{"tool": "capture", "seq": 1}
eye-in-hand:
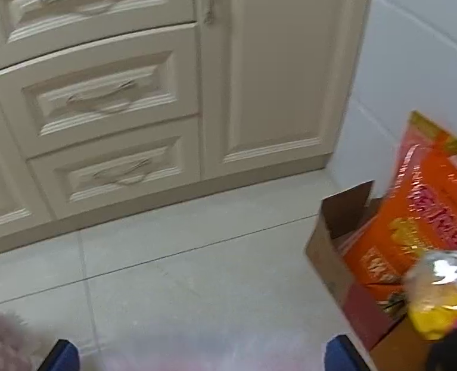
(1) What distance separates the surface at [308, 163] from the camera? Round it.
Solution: 111 cm
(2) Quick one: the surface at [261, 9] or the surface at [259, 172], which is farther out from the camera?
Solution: The surface at [259, 172]
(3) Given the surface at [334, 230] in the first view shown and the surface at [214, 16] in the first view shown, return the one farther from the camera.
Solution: The surface at [334, 230] in the first view shown
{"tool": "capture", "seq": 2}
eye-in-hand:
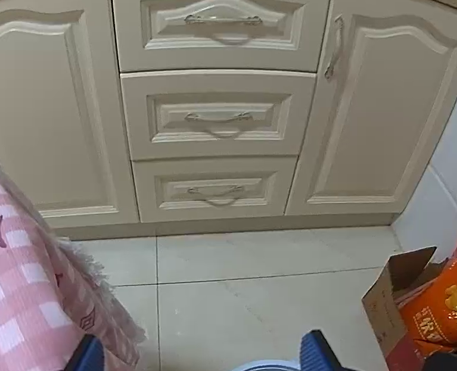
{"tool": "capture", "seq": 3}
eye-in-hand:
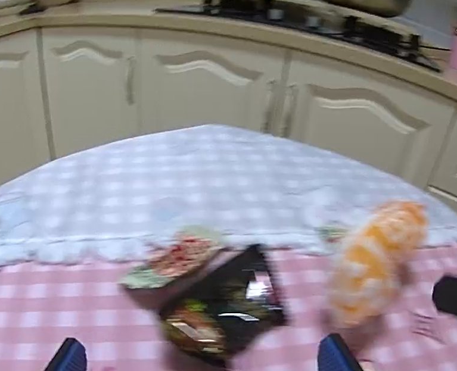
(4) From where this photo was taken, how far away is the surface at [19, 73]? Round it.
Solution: 100 cm
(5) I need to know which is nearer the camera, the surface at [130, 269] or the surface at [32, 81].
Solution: The surface at [130, 269]
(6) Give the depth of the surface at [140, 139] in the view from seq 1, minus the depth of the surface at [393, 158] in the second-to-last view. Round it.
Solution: -13 cm
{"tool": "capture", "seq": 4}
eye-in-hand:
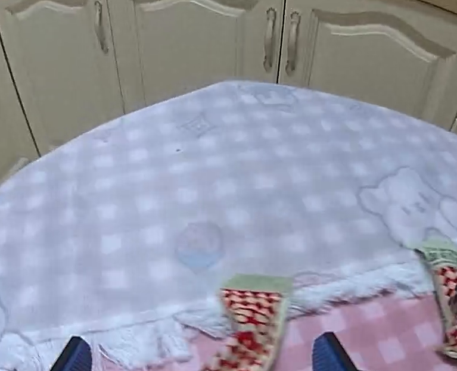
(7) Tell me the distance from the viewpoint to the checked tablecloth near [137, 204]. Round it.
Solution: 21 cm
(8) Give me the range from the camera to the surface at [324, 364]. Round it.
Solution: 10 cm
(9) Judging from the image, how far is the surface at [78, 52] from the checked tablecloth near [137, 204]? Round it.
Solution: 81 cm
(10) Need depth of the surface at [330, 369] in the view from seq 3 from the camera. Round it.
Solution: 10 cm
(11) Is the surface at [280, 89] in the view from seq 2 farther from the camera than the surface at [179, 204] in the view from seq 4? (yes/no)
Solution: Yes
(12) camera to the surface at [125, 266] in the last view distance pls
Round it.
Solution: 18 cm
